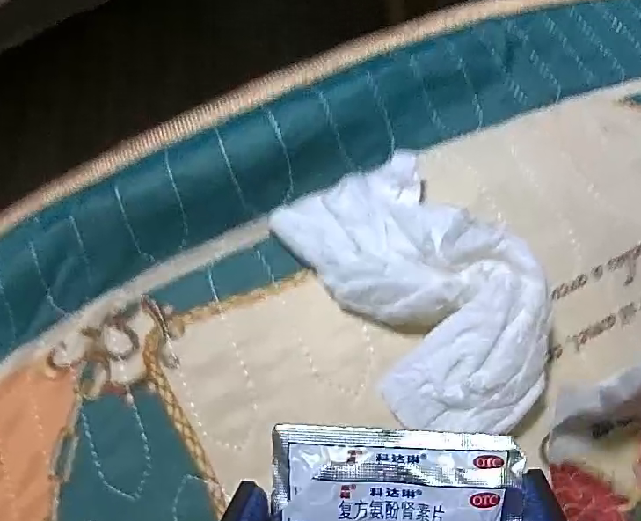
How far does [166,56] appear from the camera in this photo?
0.576 meters

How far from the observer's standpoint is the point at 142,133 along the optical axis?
525 millimetres

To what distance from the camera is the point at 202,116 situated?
20.2cm

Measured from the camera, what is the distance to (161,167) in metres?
0.188

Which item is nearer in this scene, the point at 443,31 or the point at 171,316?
the point at 171,316

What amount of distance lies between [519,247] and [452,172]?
4.4 centimetres

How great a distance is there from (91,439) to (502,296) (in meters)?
0.135

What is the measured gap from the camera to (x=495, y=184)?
0.181 metres

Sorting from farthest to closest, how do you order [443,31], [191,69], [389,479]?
[191,69] → [443,31] → [389,479]

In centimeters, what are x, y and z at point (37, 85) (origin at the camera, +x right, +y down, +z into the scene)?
(-36.0, -23.2, 59.6)

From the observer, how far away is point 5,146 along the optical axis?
21.89 inches

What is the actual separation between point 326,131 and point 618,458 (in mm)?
145

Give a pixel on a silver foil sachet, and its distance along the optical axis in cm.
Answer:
(399, 498), 10.4 cm

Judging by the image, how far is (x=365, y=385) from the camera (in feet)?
0.508

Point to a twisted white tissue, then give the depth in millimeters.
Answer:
[426, 294], 159 millimeters

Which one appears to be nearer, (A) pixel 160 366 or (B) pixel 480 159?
(A) pixel 160 366

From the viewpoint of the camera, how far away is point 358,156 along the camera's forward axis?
0.188 metres

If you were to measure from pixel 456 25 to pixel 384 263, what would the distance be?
118mm

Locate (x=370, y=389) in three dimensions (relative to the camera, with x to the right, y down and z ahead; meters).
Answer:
(0.014, 0.037, 0.154)
